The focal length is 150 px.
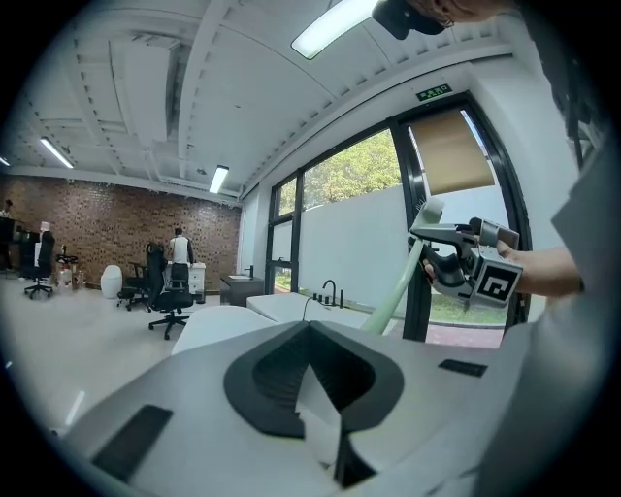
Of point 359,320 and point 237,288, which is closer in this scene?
point 359,320

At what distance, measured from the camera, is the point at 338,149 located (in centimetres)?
230.6

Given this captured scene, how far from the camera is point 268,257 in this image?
11.892 ft

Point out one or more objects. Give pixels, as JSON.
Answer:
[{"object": "brush", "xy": [397, 288]}]

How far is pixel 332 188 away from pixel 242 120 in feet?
6.760

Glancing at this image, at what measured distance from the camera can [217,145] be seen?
8.126 feet

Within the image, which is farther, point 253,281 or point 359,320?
point 253,281

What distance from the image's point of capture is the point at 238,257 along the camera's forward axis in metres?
4.734

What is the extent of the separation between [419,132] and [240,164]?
382.8cm

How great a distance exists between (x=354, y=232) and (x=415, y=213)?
0.836 meters

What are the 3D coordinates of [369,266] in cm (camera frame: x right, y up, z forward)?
(72.5, -24.1, 179.0)

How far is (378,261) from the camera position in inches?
67.33

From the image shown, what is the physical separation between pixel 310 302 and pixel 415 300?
1316 millimetres

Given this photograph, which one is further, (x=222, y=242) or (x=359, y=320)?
(x=222, y=242)

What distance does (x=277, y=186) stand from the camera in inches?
146.77

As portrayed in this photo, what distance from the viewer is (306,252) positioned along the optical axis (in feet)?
8.745

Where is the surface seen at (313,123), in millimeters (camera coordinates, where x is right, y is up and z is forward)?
(25, 2029, 1979)

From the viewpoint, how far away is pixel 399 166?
1.529 meters
